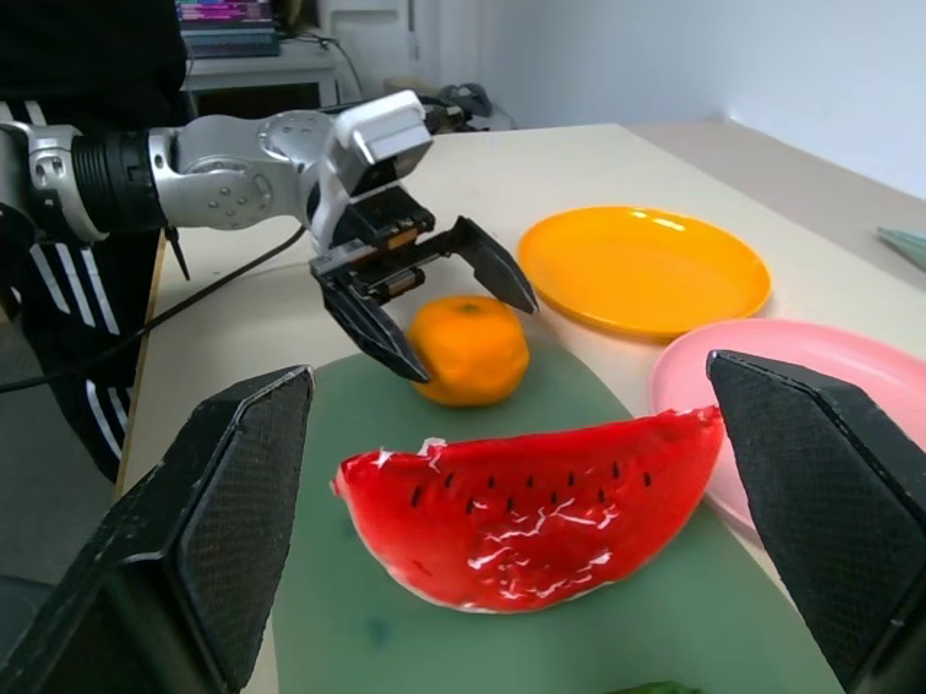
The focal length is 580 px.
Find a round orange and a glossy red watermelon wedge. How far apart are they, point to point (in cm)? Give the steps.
Round orange: pixel (468, 339), depth ≈ 29.8 cm
Glossy red watermelon wedge: pixel (518, 524), depth ≈ 22.2 cm
Gap across the image ≈ 7.5 cm
Depth gap = 29.8 - 22.2 = 7.6 cm
Straight-line distance = √(gap across the image² + depth gap²) = √(7.5² + 7.6²) = 10.7 cm
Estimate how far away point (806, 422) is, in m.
0.07
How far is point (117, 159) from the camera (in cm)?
31.0
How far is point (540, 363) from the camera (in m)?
0.37
